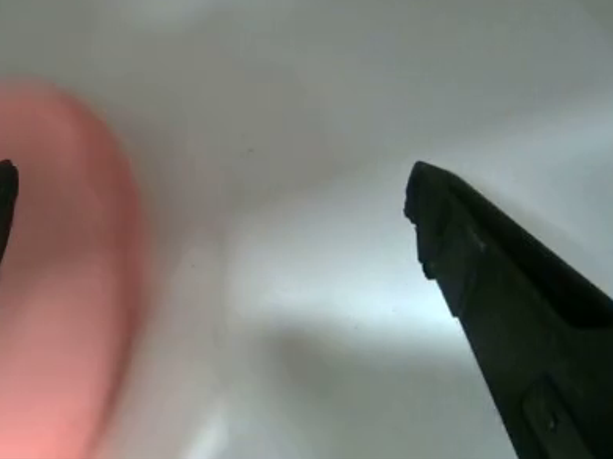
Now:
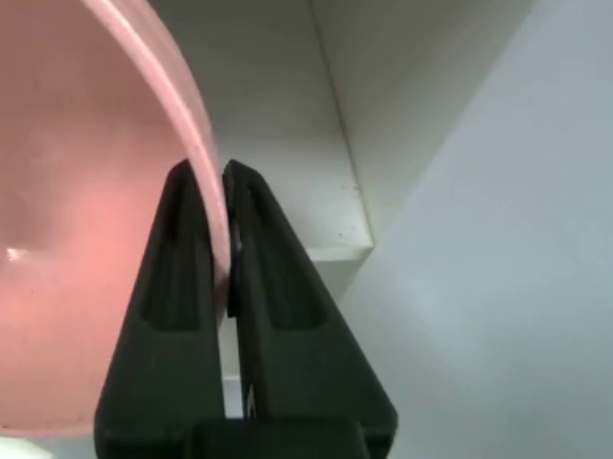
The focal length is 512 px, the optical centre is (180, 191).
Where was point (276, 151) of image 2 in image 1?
[522, 141]
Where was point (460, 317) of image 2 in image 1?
out of view
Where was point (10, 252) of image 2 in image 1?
out of view
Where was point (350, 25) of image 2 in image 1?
out of view
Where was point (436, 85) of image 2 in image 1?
out of view
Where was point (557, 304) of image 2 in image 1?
out of view
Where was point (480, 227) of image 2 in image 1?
out of view
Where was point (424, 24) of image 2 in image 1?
out of view
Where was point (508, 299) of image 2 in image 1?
out of view
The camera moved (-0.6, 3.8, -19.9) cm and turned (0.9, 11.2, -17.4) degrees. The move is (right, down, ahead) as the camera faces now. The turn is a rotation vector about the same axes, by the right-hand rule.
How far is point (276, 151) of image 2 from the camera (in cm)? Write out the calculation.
In image 1: (522, 141)
Lens distortion: small
With the camera's turn undone = (522, 141) rotated by (-0.9, -11.2, 17.4) degrees = (392, 234)
Disparity in x = 392 - 276 = 116 px
Pixels from centre = 392 - 180 = 212 px
Depth = (focal length * move right - pixels from centre * move ahead) / disparity = (512 * (-0.6) - 212 * (-19.9)) / 116 = (-307.2 - (-4218.8)) / 116 = 3911.6 / 116 = 33.7 cm
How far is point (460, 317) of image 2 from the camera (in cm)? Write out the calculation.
In image 1: out of view, so can't triangulate
Estimated depth: about 23.3 cm
